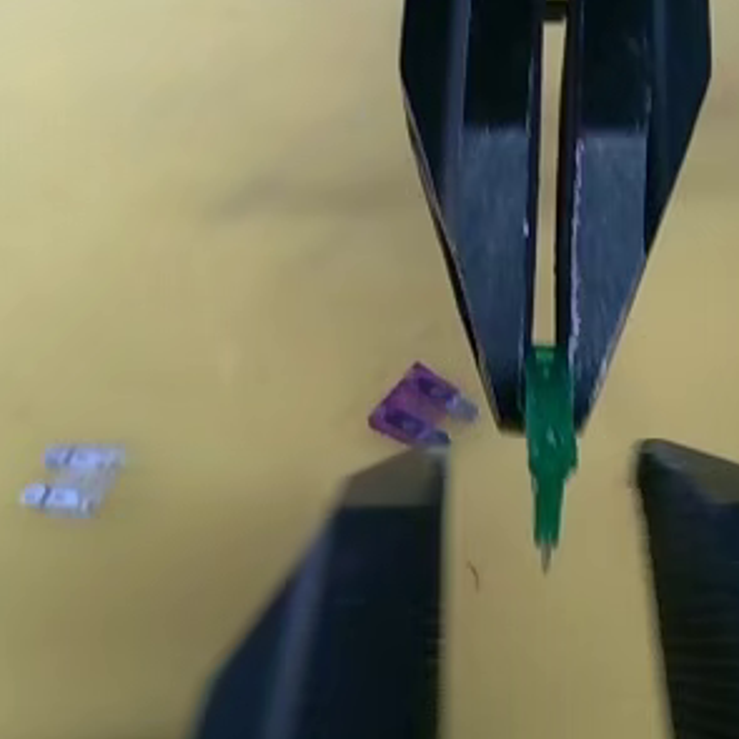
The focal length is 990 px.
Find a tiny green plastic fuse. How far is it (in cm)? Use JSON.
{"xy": [547, 454], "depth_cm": 10.1}
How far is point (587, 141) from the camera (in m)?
0.103
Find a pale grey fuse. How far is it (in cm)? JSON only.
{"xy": [66, 482], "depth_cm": 21.8}
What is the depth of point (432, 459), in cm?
8.9
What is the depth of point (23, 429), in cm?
23.0
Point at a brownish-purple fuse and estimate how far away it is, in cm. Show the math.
Location: (419, 407)
Opposite edges: (390, 388), (450, 437)
Span in the image = √((450 − 390)² + (437 − 388)²) = 77 px
True span ≈ 1.8 cm
Distance = focal length × true span ÷ span in the image = 990 × 1.8 ÷ 77 = 23.1 cm
